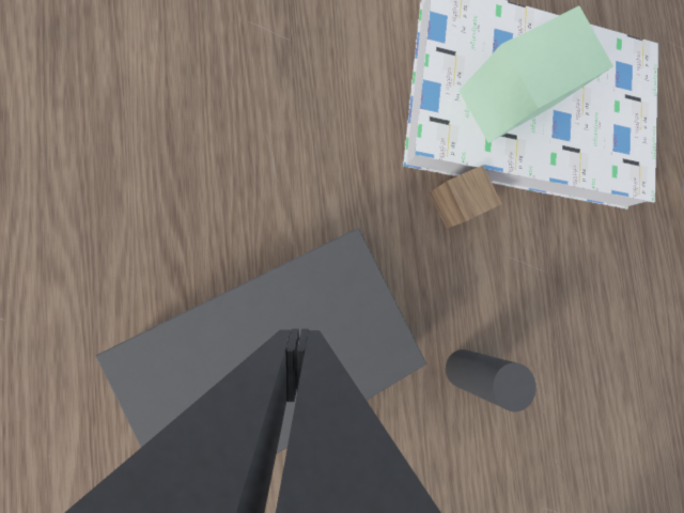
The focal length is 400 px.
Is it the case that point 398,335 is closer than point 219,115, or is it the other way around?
point 398,335

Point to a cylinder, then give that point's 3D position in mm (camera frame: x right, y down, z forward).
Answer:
[492, 378], at (89, 73, 235)

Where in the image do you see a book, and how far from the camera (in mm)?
[556,142], 303 mm

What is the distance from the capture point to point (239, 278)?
27.2cm

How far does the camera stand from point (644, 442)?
0.319 m

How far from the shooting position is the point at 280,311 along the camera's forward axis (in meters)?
0.231

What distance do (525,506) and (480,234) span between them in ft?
0.674

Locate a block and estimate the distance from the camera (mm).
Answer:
[465, 197], 276 mm

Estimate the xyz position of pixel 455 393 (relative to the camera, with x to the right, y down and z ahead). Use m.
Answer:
(0.084, 0.102, 0.293)

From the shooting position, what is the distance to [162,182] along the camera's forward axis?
26.9 cm

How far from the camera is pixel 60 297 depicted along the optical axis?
0.250 m

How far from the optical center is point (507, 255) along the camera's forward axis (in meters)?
0.313

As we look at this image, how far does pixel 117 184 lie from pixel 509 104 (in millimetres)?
263

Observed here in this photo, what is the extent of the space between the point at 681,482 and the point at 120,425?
429mm

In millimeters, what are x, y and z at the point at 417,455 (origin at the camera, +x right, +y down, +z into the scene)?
(54, 142, 283)

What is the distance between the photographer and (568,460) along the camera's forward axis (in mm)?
305

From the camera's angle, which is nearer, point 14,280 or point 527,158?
point 14,280

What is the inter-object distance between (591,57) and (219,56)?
249 mm

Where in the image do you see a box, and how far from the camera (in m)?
[249,316], 0.227 m

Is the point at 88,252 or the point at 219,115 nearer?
the point at 88,252

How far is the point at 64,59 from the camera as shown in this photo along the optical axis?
10.42 inches
